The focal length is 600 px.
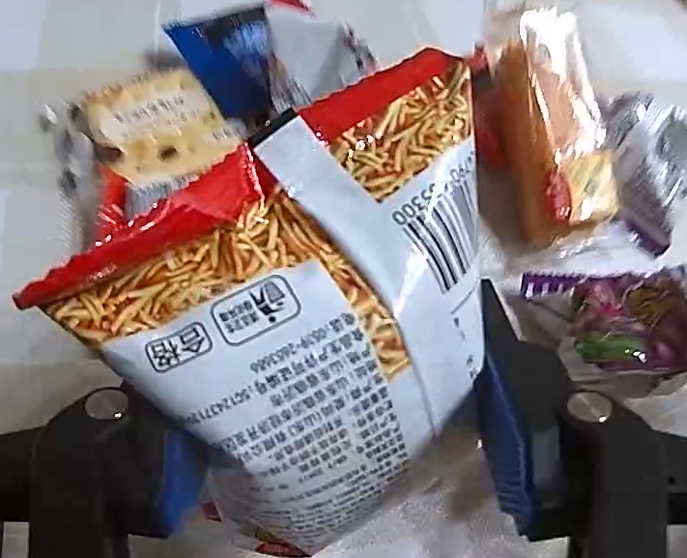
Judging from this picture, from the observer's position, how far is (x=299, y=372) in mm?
86

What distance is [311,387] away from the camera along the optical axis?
87 mm

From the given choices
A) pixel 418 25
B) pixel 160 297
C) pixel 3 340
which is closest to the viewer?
pixel 160 297

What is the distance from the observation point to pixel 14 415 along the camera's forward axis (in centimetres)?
21.8

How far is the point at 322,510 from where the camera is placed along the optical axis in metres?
0.101

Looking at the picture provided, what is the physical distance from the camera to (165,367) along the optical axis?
8.0 centimetres

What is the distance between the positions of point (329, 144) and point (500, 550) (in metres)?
0.188

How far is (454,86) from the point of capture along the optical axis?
95 millimetres

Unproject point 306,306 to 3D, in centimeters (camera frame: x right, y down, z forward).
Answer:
(-0.5, 0.4, 8.3)

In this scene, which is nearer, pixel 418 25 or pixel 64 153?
pixel 64 153

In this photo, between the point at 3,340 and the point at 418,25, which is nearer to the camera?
the point at 3,340

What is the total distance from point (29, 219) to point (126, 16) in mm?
166

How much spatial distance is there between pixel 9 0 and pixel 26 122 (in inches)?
5.07

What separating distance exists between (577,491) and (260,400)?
4.7 cm

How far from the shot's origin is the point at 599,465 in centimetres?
7.4

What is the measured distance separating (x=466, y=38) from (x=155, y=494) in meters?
0.400

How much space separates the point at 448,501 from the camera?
0.217 metres

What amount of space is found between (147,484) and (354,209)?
4.9 cm

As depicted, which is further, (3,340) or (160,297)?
(3,340)

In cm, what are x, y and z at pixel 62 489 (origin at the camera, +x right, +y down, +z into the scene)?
(-3.5, 2.9, 6.9)

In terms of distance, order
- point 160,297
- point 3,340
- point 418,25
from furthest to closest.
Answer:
point 418,25 > point 3,340 > point 160,297

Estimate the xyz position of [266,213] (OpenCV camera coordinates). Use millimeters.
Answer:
(-10, -9, 81)

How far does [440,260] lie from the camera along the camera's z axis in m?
0.092
